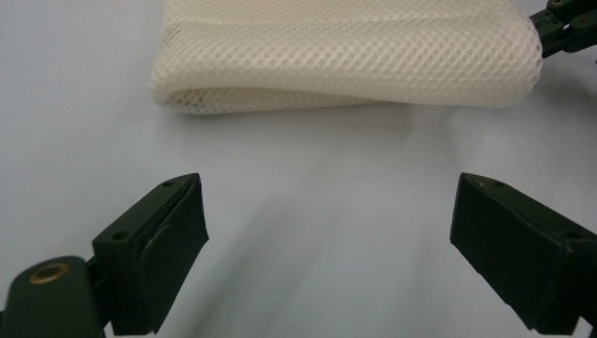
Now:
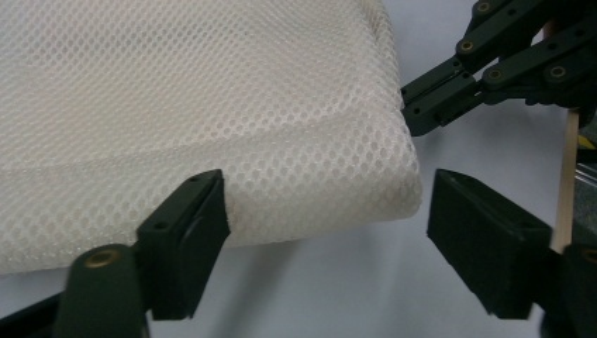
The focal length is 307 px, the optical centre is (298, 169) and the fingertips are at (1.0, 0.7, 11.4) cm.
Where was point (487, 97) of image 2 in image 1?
[570, 43]
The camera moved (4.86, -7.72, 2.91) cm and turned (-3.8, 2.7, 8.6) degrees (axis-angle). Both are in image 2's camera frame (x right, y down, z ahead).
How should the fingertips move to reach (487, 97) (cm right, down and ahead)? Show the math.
In image 1: (570, 43)
Lens distortion: small
Corrected for the turn = (570, 43) rotated by (3.8, -2.7, -8.6) degrees = (531, -15)
Shift in y = -15 - 97 = -112 px
Pixels from centre = -15 - 169 = -184 px
Depth = (focal length * move down - pixels from centre * move ahead) / shift = (307 * (-7.72) - (-184) * 2.91) / (-112) = (-2370.04 - (-535.44)) / (-112) = -1834.6 / (-112) = 16.4 cm
Right of the camera = (x - centre x) * depth / focal length = (487 - 298) * 16.4 / 307 = 10.1 cm
Down from the camera = (y - centre y) * depth / focal length = (97 - 169) * 16.4 / 307 = -3.8 cm
From the fingertips = (right, down, depth) - fingertips = (10.1, -3.8, 16.4) - (1.0, 0.7, 11.4) = (9.1, -4.5, 5.0) cm
Between the fingers? no
